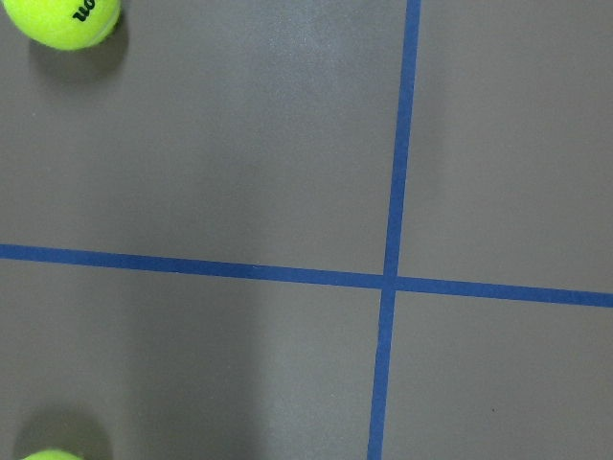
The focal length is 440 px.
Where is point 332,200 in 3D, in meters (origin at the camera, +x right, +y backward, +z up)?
(0.018, -0.312, 0.019)

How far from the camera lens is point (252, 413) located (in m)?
0.31

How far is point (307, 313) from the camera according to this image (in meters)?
0.31

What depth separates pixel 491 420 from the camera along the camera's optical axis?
31.5 centimetres

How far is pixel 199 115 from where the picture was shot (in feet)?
1.01

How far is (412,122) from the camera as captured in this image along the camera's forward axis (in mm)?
313

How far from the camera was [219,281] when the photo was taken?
310 millimetres

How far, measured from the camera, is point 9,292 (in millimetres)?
306

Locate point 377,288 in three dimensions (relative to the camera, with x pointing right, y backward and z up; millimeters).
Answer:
(50, -313, -43)

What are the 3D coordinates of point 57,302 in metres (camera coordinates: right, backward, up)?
(-0.173, -0.307, -0.051)

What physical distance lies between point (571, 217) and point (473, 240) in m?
0.07

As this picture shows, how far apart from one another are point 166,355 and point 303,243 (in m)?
0.12

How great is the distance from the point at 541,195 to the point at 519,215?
0.02 m

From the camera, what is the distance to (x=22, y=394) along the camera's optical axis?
30.6cm

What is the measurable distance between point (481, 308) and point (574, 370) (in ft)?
0.27

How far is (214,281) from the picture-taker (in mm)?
310

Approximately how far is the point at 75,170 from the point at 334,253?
190 millimetres

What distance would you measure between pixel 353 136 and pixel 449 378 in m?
0.18
